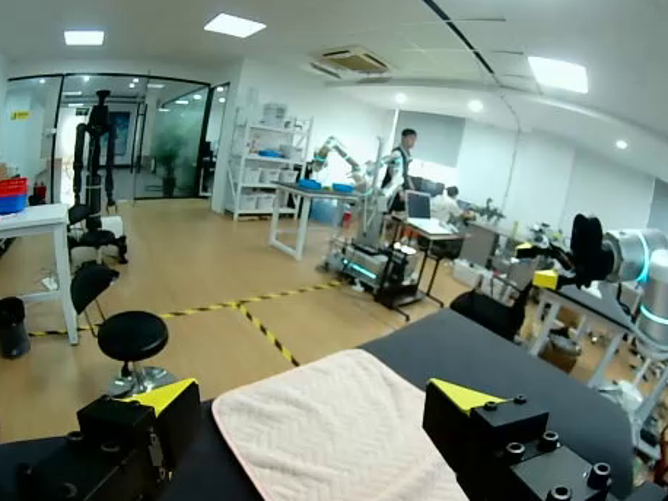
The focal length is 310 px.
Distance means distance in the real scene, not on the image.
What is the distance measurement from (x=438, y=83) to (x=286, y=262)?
2.49 meters

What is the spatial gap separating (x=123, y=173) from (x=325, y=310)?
332.4 centimetres

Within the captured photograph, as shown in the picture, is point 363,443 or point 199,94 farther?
point 199,94

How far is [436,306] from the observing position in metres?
2.55

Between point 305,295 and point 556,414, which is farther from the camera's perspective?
point 305,295

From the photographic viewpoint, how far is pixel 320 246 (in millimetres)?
3340

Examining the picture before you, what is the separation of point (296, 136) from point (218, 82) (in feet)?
4.30

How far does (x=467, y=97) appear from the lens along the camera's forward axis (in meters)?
2.92

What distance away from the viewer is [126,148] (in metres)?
3.24

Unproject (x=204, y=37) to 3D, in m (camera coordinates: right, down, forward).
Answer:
(-1.237, -2.184, 2.376)

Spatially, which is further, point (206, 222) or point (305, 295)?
point (206, 222)

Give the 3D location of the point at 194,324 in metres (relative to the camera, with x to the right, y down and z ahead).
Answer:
(-0.792, 0.422, 1.602)

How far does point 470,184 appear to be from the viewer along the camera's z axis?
398.1 cm

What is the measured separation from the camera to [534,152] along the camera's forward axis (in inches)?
130.15

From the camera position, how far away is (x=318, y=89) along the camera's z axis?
3694mm

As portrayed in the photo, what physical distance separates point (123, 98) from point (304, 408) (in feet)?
14.12

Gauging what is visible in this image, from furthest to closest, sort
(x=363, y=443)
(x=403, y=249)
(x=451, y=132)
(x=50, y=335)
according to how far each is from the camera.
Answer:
(x=451, y=132) > (x=403, y=249) > (x=50, y=335) > (x=363, y=443)

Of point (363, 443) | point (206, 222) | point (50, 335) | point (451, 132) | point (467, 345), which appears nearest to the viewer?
point (363, 443)

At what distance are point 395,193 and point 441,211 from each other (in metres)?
1.01

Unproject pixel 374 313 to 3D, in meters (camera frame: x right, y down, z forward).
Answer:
(0.297, 0.456, 2.221)

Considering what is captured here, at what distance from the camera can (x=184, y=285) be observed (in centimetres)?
197.2

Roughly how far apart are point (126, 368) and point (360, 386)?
912mm

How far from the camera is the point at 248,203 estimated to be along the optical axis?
366.2 cm
